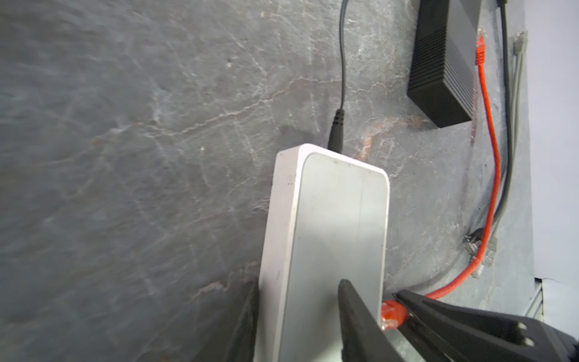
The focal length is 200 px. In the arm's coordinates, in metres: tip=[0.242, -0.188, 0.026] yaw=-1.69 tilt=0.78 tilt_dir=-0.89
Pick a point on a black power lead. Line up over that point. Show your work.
Black power lead: at (338, 122)
Going straight down, the gripper lands at: (291, 295)
Error right in the picture: about 0.033 m
Error up in the picture: about 0.081 m
Picture right, in the arm's axes = (cos(yaw), sin(yaw)) = (cos(-1.69), sin(-1.69)) = (-0.119, -0.993)
Picture up, in the arm's axes = (-sin(yaw), cos(yaw)) = (0.993, -0.119)
Move = error right * picture right + error up * picture up = 0.033 * (-0.119, -0.993) + 0.081 * (0.993, -0.119) = (0.077, -0.042) m
Target = tip + move = (0.242, -0.188) + (0.077, -0.042) = (0.319, -0.230) m
Distance to move = sqrt(0.077^2 + (-0.042)^2) = 0.088 m
Lined up before the move (within 0.02 m)? 0.088 >= 0.02, so no
